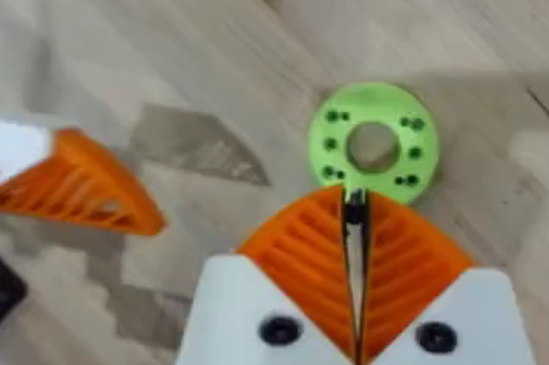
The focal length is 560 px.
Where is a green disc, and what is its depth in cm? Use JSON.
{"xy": [371, 151], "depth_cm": 39.9}
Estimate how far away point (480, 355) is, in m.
0.114
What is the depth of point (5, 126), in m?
0.224
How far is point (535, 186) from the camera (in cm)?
39.8
